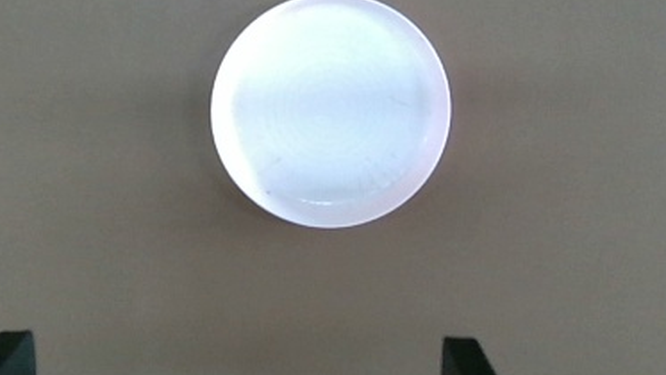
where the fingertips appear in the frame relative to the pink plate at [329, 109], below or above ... Below.
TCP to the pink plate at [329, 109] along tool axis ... 38.8 centimetres.
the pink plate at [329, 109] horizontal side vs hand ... Right.
